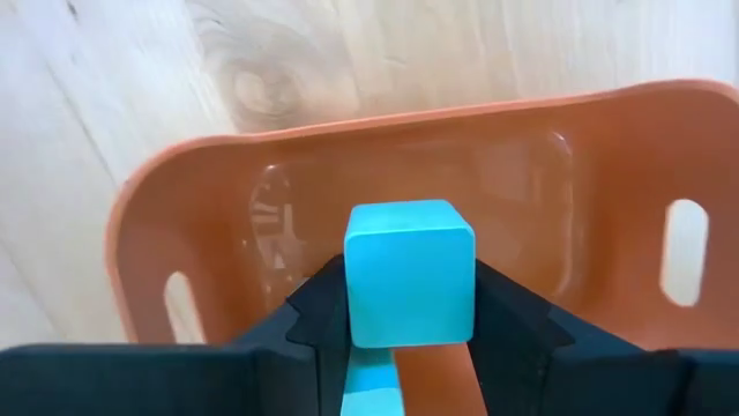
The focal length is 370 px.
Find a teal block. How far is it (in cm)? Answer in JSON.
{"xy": [411, 272], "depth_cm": 8.5}
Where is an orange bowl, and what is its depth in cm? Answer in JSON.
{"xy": [577, 162], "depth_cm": 13.7}
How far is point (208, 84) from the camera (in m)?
0.14
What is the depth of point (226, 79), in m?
0.14
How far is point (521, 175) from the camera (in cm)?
14.9
